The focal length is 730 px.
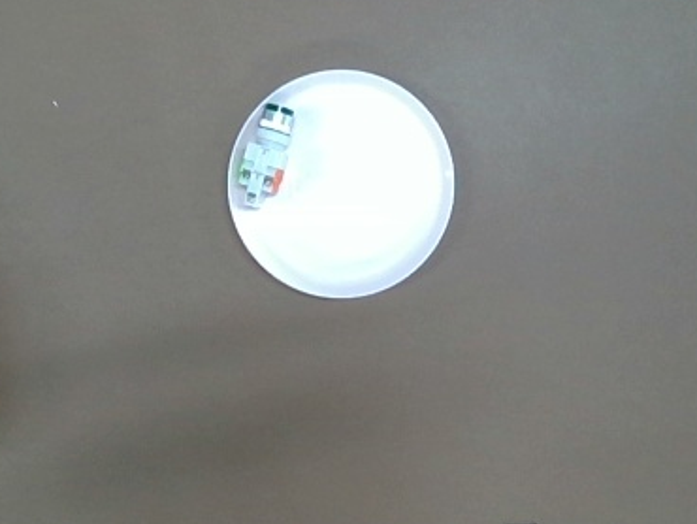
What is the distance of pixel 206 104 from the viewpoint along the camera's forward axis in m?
0.612

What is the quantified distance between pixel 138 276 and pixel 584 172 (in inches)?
15.25

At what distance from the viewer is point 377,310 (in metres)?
0.623

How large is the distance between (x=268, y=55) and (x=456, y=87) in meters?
0.158

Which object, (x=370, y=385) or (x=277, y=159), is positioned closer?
(x=277, y=159)

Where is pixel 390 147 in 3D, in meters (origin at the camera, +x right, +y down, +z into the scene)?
(0.035, -0.094, 0.608)

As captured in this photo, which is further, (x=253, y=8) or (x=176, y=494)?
(x=176, y=494)

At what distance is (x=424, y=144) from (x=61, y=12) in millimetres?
323

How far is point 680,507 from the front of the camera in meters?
0.631

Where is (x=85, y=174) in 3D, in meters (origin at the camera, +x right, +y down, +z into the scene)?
(-0.224, -0.075, 0.619)

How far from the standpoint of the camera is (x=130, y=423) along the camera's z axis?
638 millimetres

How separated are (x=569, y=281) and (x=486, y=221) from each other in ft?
0.285

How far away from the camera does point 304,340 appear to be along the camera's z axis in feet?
2.058

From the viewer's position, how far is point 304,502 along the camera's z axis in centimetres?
64.0

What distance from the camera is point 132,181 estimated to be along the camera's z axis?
61.9 centimetres

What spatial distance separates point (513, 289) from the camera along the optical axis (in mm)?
618

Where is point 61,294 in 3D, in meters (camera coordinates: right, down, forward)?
(-0.250, 0.029, 0.629)

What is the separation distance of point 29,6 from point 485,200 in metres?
0.415

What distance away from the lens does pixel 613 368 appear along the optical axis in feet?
2.041

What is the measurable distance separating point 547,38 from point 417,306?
244 mm

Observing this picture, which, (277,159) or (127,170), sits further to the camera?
(127,170)
